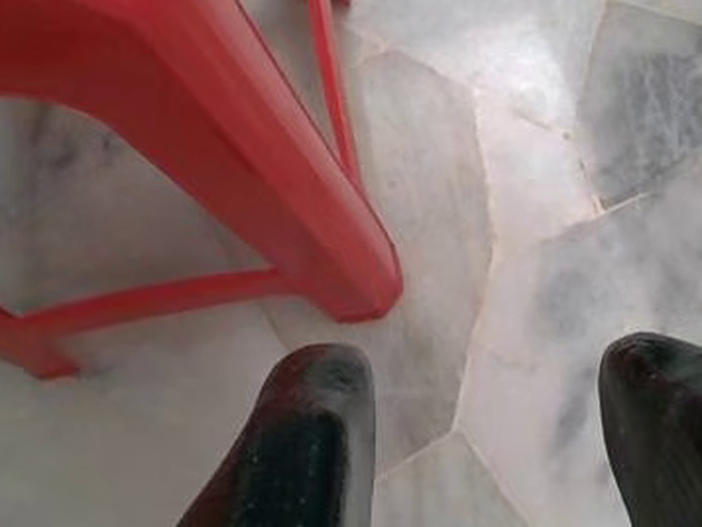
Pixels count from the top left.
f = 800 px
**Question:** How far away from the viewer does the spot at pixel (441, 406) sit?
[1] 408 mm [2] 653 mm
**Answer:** 2

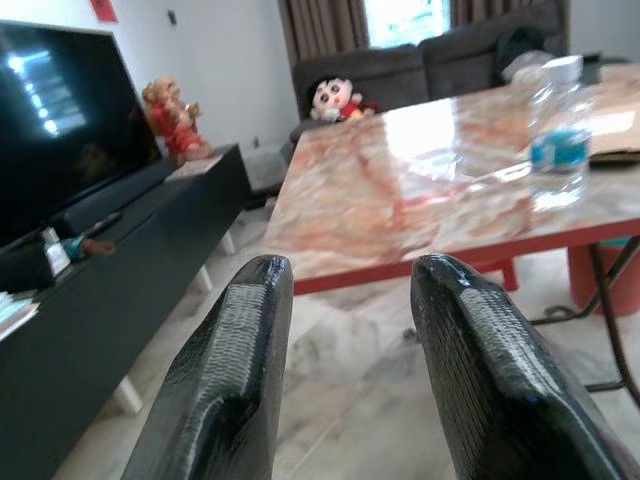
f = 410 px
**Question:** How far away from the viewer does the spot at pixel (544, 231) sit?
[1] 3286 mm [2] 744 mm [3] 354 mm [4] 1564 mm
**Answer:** 3

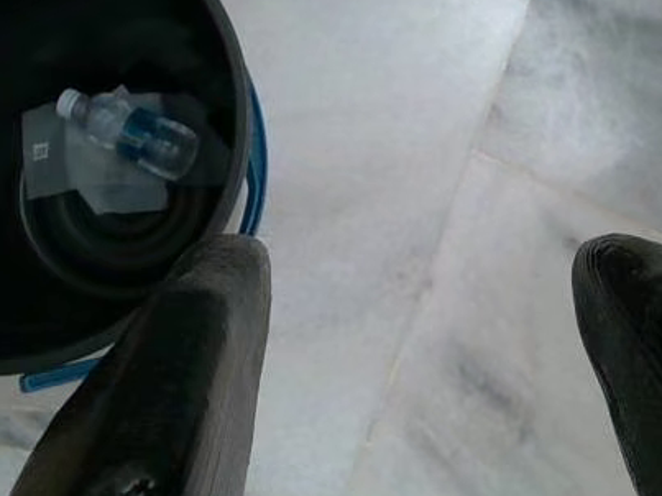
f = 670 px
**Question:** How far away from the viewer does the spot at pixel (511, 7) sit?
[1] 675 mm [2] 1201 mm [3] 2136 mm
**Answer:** 1

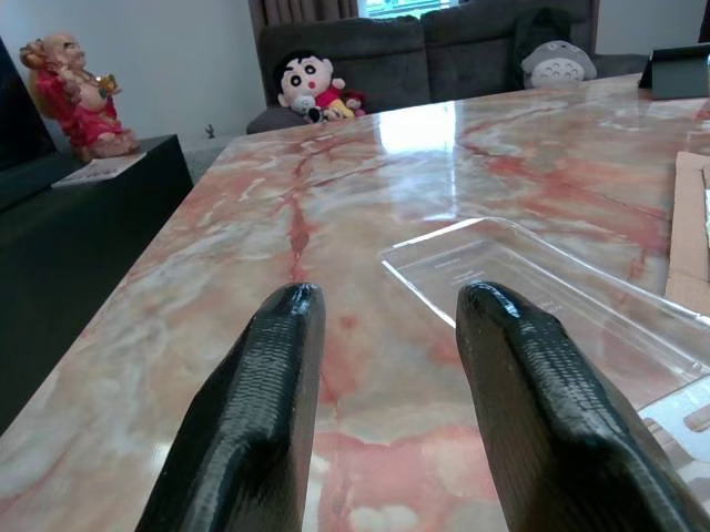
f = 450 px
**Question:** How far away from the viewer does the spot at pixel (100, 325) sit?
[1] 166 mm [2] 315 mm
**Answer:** 2

